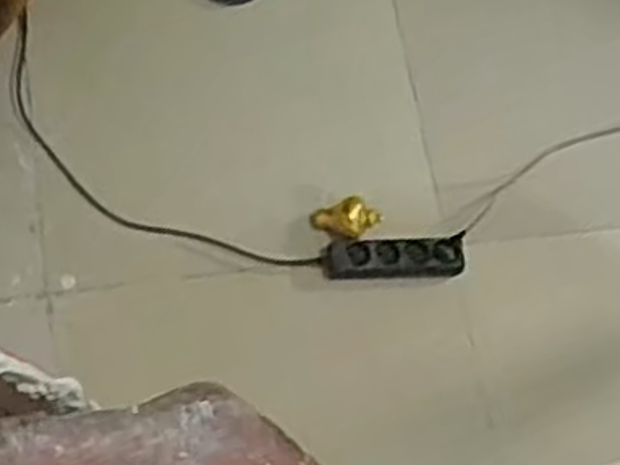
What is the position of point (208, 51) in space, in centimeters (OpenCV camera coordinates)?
(-17.1, -29.8, 177.4)

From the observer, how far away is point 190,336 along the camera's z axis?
5.047 feet

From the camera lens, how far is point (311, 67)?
1754 millimetres

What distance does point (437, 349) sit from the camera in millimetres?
1623

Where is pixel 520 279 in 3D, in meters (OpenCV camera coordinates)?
(0.320, 0.075, 1.695)

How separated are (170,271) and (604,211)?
0.65 m

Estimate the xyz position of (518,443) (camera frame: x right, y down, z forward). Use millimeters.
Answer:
(318, 326, 1678)

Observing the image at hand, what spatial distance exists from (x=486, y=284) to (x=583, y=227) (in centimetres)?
16.4

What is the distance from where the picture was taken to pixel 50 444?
18.9cm

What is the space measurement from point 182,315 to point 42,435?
1359 mm

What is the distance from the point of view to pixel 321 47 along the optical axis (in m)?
1.75

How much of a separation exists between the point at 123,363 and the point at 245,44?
57.3cm

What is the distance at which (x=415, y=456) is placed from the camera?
1595 mm

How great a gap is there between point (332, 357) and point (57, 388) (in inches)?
51.99

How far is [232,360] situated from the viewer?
154.0 cm

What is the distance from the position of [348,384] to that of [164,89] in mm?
588

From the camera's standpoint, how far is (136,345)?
1.54 m

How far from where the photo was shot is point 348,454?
1.58m
